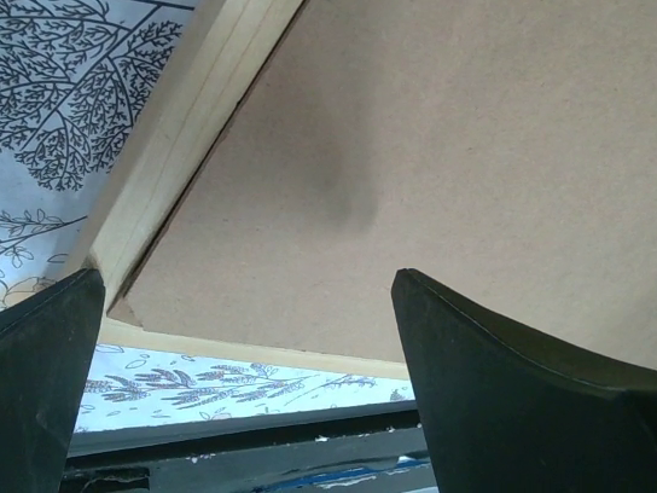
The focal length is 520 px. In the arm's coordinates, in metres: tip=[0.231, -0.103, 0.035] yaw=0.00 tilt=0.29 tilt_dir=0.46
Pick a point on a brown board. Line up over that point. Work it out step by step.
Brown board: pixel (499, 129)
Spot straight below the gripper: (238, 236)
Gap right in the picture ~ 0.080 m
Gap up in the picture ~ 0.027 m
Picture right, in the arm's axes = (cos(yaw), sin(yaw)) = (cos(0.00), sin(0.00)) = (1.000, 0.000)
Picture up, in the arm's axes = (-sin(yaw), cos(yaw)) = (0.000, 1.000)
Move = gap right * picture right + gap up * picture up = 0.080 * (1.000, 0.000) + 0.027 * (0.000, 1.000) = (0.080, 0.027) m
Target = tip + move = (0.231, -0.103) + (0.080, 0.027) = (0.311, -0.076) m
Distance to move = sqrt(0.080**2 + 0.027**2) = 0.084 m
Already lined up (within 0.02 m)? 0.084 >= 0.02, so no
